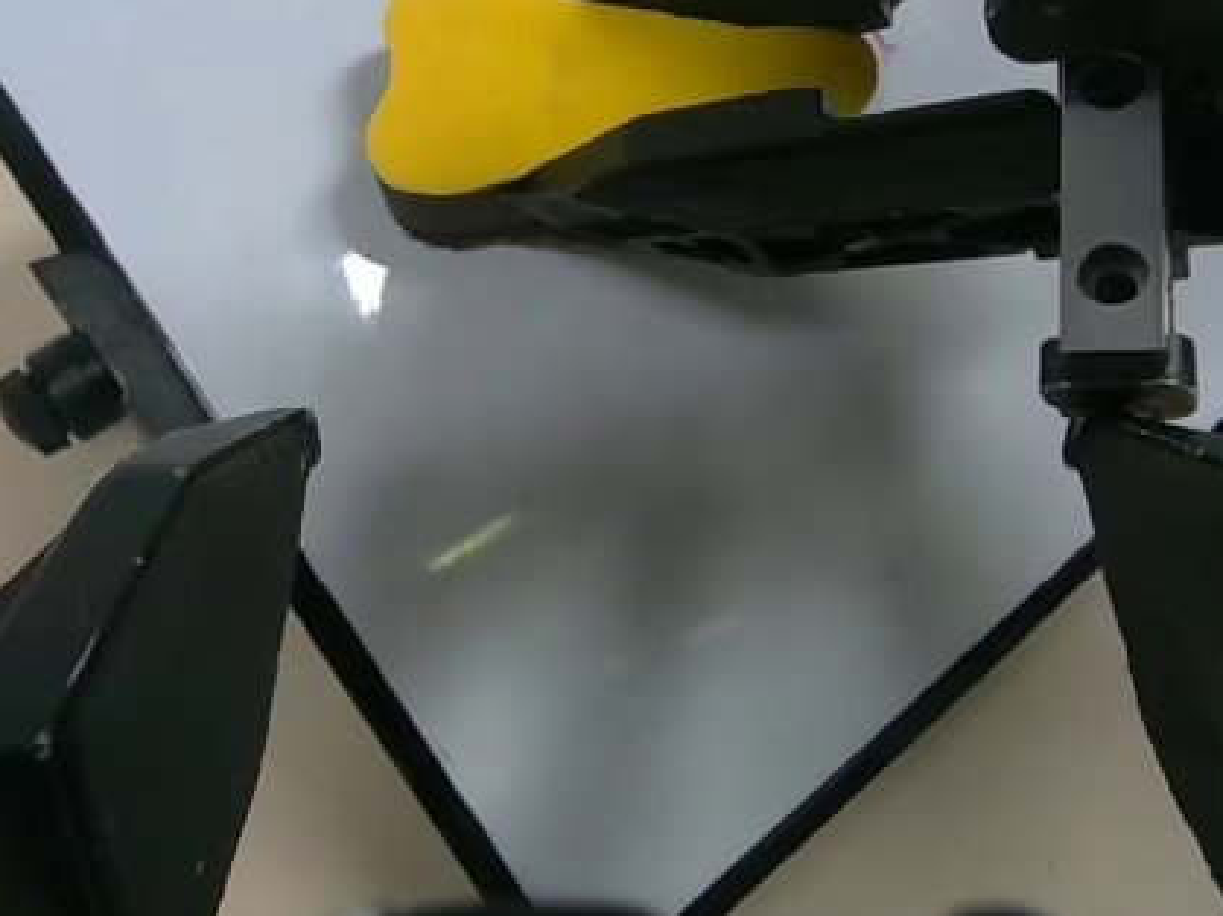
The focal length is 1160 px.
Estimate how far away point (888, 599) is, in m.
0.156
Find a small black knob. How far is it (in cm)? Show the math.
Position in the image: (62, 398)
Endpoints: (31, 357), (86, 439)
Apparent size = sqrt((86 - 31)^2 + (439 - 357)^2) = 99 px
Actual size: about 1.2 cm
Depth = focal length * actual size / apparent size = 1160 * 1.2 / 99 = 14.1 cm
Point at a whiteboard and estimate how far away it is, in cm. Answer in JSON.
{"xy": [658, 523], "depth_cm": 15.0}
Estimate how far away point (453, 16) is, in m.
0.147
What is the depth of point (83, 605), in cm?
6.5
